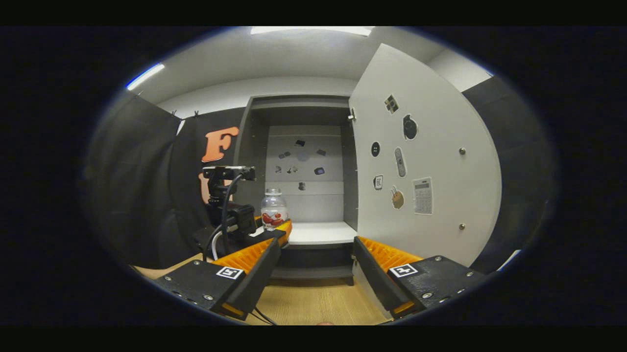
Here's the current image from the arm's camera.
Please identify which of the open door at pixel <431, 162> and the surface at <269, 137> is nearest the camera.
The open door at pixel <431, 162> sits closer.
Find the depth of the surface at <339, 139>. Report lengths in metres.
About 0.828 m from the camera.
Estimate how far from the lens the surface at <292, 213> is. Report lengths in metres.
I'd estimate 0.773 m.
